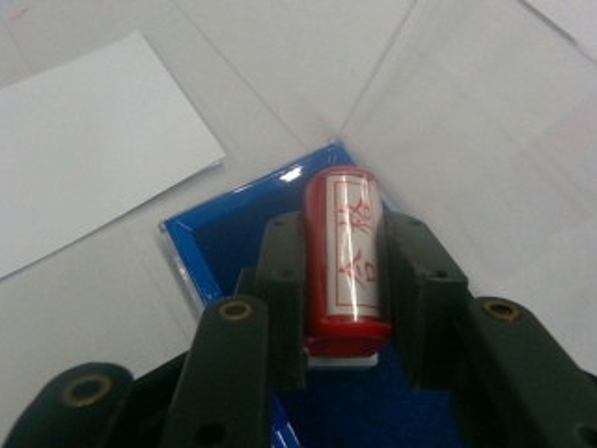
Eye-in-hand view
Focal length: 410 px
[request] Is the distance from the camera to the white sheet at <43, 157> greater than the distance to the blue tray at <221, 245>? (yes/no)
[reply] Yes
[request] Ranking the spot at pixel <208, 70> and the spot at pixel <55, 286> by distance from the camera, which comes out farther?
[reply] Between the spot at pixel <208, 70> and the spot at pixel <55, 286>, the one lying at greater depth is the spot at pixel <208, 70>.
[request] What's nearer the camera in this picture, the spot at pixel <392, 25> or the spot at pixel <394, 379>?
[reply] Looking at the spot at pixel <392, 25> and the spot at pixel <394, 379>, the camera sits closer to the spot at pixel <394, 379>.
